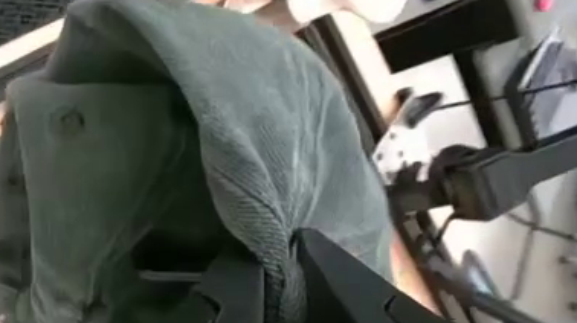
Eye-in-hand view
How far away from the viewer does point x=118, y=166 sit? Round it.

12 centimeters

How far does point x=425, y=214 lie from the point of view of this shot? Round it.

75 centimeters

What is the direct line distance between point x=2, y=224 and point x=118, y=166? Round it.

9 centimeters

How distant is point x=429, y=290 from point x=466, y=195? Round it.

20 centimeters

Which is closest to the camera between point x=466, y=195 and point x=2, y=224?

Point x=2, y=224

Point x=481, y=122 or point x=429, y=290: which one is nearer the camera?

Point x=429, y=290

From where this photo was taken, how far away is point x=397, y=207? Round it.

71 centimeters

